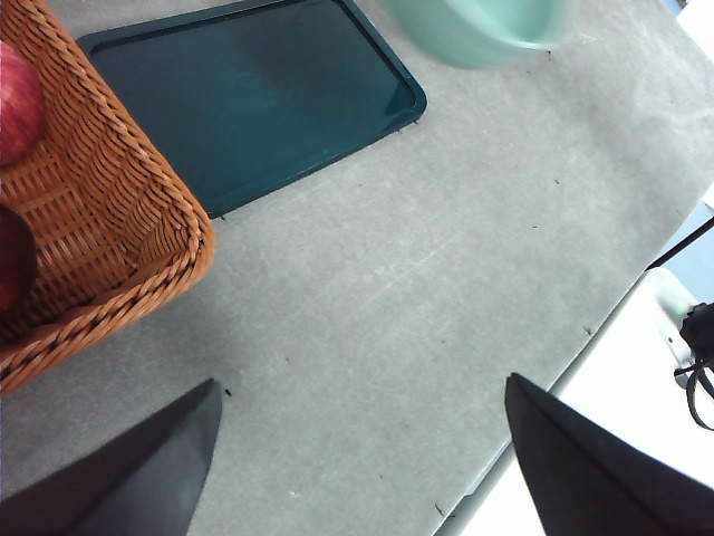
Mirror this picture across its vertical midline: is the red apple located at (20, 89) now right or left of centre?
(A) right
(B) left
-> (A) right
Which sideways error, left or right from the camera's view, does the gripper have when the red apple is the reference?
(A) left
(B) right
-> (B) right
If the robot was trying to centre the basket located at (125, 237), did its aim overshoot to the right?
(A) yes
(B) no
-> (A) yes
